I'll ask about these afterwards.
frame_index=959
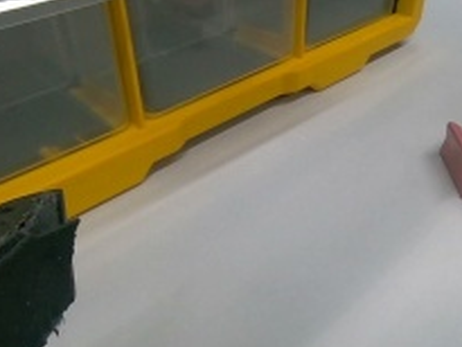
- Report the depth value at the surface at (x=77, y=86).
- Estimated at 8.8in.
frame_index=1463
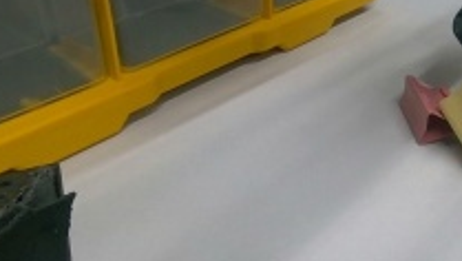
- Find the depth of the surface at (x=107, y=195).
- Depth: 8.9in.
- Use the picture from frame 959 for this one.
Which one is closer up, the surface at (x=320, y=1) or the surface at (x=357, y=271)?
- I'd say the surface at (x=357, y=271).
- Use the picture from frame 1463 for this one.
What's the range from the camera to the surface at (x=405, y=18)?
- Estimated at 15.5in.
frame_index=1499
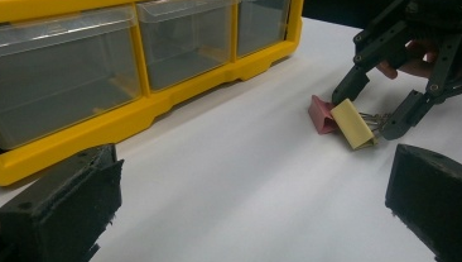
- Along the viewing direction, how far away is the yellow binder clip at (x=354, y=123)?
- Maybe 9.3in.
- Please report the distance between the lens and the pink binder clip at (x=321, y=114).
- It's roughly 10.2in from the lens.
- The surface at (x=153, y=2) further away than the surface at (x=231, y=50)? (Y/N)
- N
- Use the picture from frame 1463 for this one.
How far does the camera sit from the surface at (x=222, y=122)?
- Somewhere near 10.8in.
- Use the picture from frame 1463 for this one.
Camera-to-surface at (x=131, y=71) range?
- It's roughly 10.6in from the lens.
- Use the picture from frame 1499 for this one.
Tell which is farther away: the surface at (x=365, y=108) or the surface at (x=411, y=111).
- That's the surface at (x=365, y=108).
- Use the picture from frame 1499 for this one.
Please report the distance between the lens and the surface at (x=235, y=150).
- The depth is 9.5in.
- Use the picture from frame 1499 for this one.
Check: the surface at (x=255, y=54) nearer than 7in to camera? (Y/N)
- N
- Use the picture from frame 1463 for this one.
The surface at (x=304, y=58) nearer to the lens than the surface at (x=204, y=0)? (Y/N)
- N
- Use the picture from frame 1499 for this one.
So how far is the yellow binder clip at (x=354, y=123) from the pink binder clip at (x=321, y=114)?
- ~1.3in
